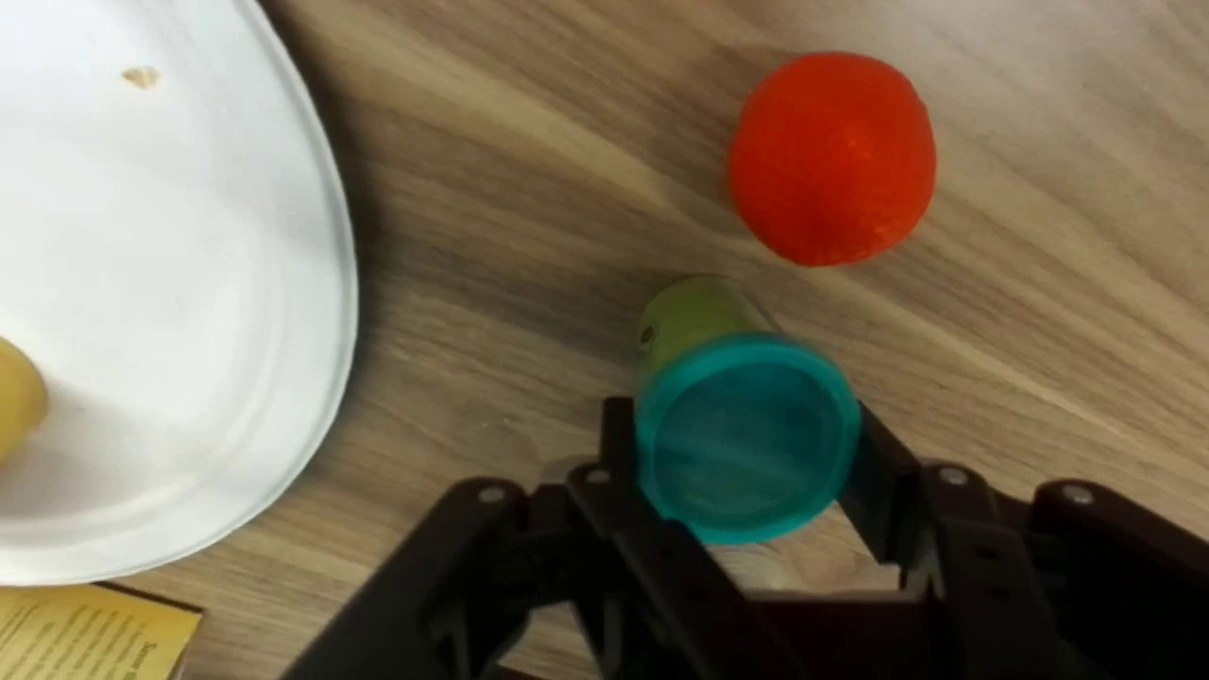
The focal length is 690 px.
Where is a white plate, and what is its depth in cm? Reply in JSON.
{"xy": [170, 283], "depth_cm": 18.0}
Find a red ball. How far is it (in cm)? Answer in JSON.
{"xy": [831, 159], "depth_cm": 12.8}
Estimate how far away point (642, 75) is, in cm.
16.3
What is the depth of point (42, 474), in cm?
19.7
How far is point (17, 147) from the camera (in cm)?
16.2
